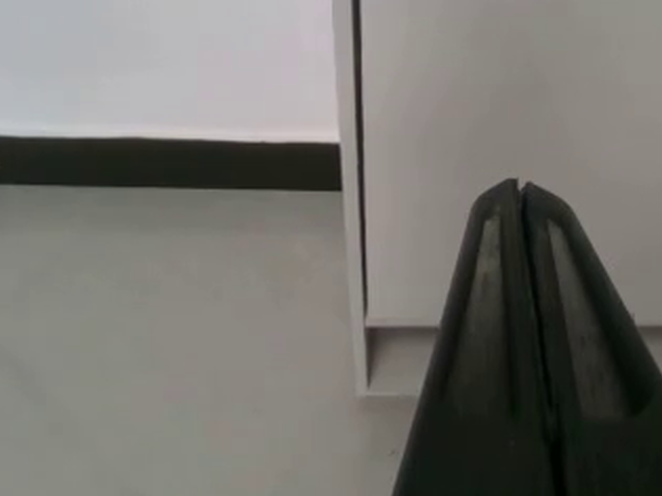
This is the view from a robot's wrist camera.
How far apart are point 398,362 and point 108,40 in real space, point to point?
About 0.444 meters, straight-line.
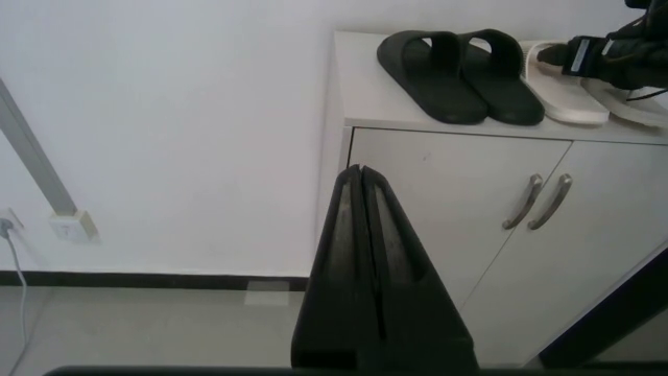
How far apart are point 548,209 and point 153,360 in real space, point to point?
About 0.982 meters, straight-line.
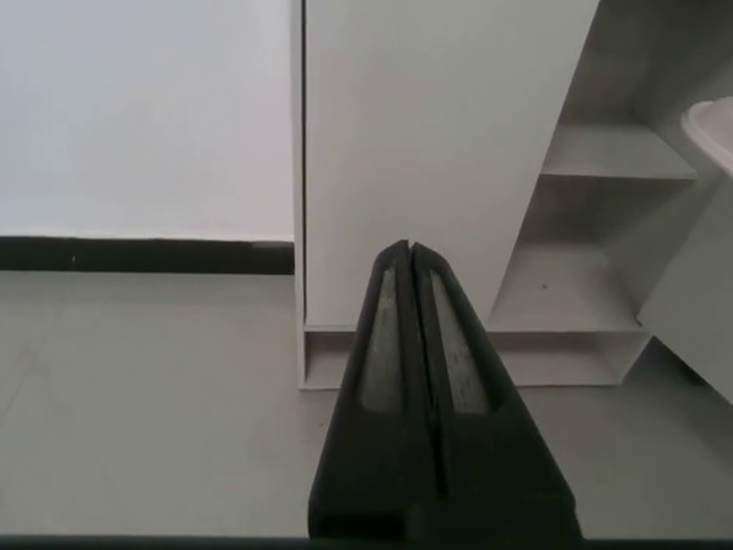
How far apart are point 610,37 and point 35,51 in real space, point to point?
About 0.861 meters, straight-line.
